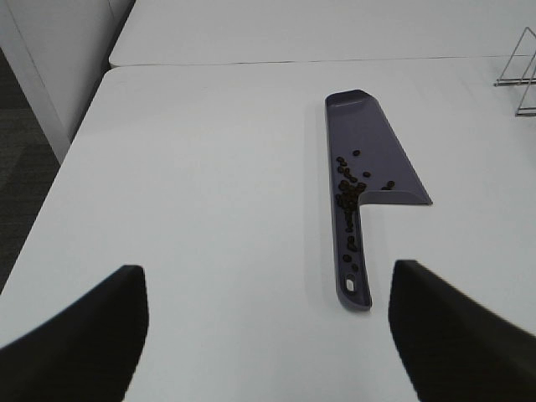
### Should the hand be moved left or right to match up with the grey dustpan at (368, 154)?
right

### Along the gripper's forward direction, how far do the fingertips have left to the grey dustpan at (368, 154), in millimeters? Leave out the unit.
398

